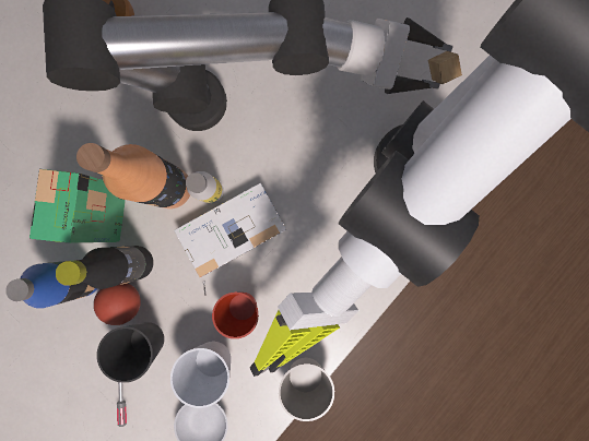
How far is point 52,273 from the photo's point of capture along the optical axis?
0.66 metres

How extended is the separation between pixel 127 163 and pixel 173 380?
0.34 meters

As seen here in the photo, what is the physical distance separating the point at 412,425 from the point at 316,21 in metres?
1.49

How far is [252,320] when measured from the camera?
2.416 feet

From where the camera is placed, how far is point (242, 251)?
0.75m

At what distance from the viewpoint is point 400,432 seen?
1604 millimetres

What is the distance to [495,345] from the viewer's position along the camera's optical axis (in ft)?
5.29

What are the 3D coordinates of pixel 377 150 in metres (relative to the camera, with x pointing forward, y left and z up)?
(0.759, -0.144, 0.122)

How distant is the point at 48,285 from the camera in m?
0.64

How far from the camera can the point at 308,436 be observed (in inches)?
63.27

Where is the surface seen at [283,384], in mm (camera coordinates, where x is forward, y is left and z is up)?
(716, 17, -265)

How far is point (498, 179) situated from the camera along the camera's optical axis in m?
0.38

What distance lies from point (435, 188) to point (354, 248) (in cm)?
11.0

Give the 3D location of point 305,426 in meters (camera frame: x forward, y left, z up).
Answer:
(1.609, -0.040, -0.746)

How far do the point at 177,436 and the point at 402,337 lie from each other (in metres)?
1.05

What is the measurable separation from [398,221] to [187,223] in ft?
1.44

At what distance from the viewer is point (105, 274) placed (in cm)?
62.0
